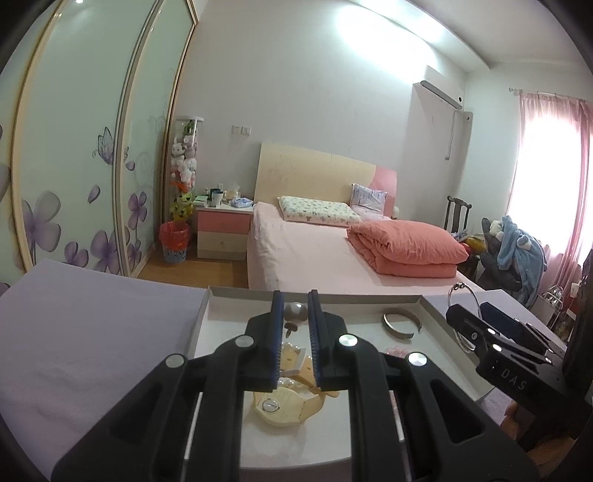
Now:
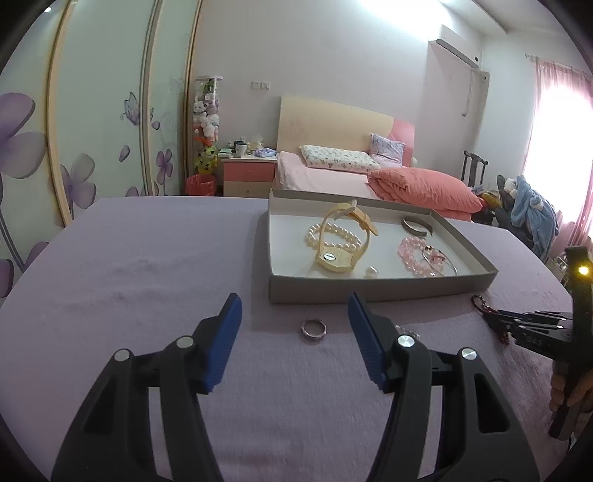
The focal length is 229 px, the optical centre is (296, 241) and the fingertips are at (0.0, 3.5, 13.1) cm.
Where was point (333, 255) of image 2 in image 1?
[277, 403]
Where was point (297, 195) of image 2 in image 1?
[240, 294]
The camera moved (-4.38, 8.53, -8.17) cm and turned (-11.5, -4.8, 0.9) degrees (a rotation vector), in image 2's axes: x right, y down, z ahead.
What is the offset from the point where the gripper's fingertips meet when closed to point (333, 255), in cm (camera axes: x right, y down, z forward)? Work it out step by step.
Same point in image 1: (277, 403)
Lens distortion: too large to triangulate
Depth ≈ 26.5 cm
Right of the camera = (x − centre x) × depth ÷ focal length = (333 − 296) × 26.5 ÷ 229 = 4.3 cm
Down from the camera = (y − centre y) × depth ÷ focal length = (255 − 241) × 26.5 ÷ 229 = 1.6 cm
Offset = (right, down, depth) − fingertips = (4.3, 1.6, 26.5) − (0.0, 3.5, 13.1) = (4.3, -1.9, 13.4) cm
Between the fingers? no
